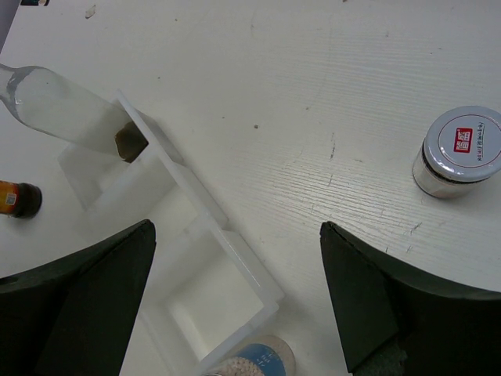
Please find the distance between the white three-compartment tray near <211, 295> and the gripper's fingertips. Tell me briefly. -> 28.2 centimeters from the fingertips.
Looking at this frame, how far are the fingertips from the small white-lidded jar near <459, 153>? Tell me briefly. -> Close to 20.5 centimeters.
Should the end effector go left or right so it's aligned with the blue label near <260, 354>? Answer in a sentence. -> Pretty sure it's right.
